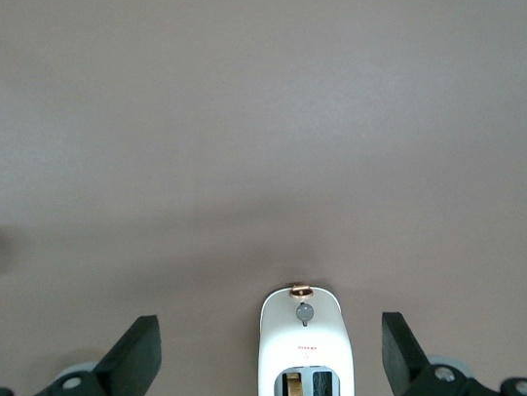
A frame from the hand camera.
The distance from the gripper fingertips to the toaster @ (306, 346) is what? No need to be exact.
Roughly 38 centimeters.

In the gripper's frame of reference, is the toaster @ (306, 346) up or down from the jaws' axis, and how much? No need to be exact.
20 centimeters down.

